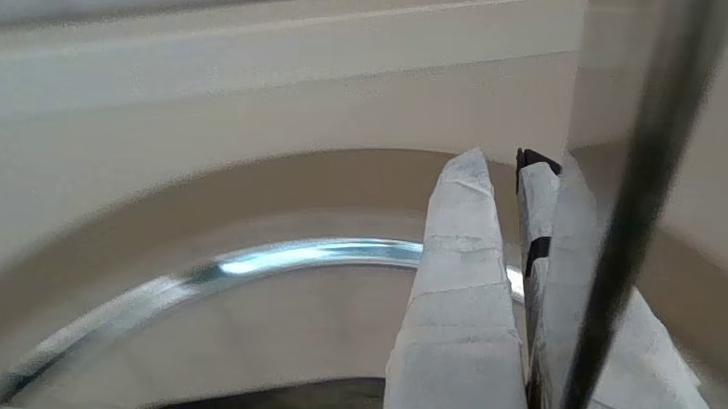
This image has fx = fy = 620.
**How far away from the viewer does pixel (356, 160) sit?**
Around 22.0 cm.

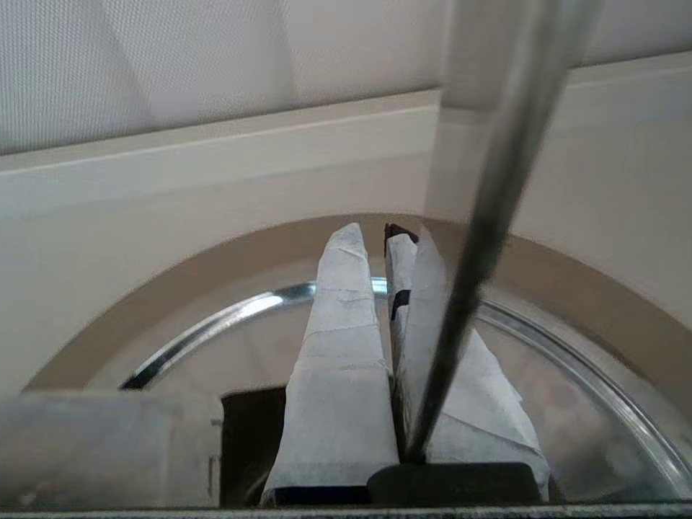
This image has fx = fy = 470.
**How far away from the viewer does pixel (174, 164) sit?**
Around 25.0 cm.

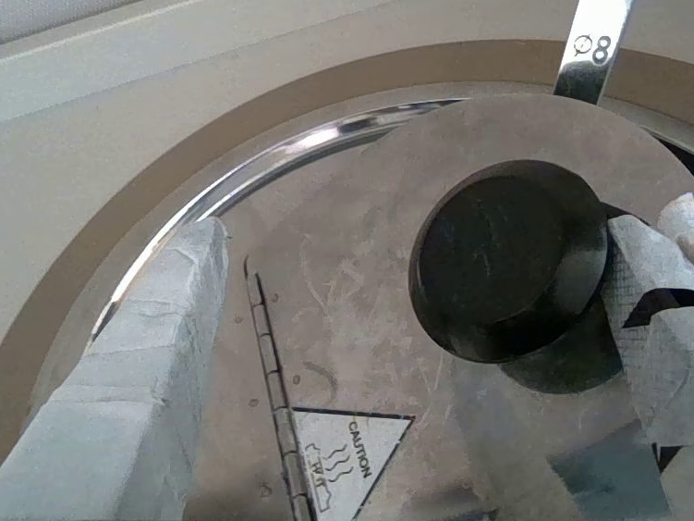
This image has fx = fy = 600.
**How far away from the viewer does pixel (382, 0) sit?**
Around 28.1 cm.

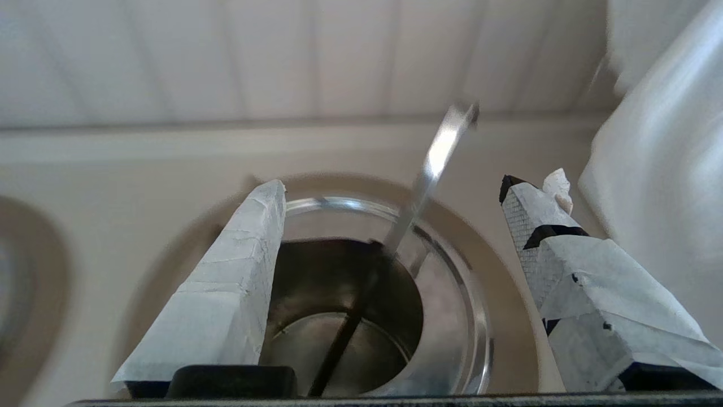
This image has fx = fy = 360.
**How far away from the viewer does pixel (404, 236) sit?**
Around 33.3 cm.

